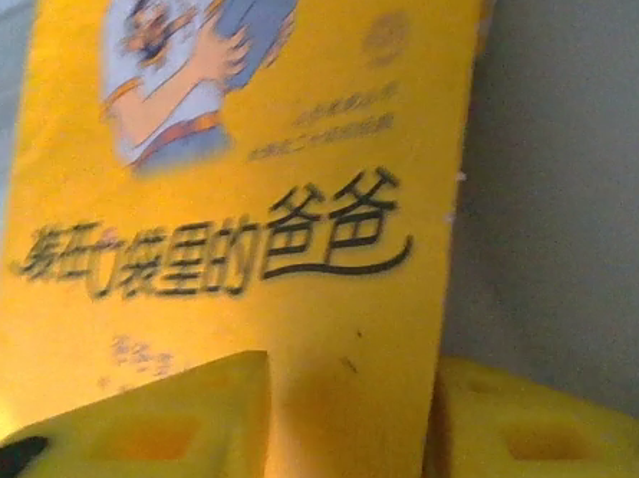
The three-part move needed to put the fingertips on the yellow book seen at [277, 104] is 1.5 centimetres to the left, 3.6 centimetres up and 3.8 centimetres forward.
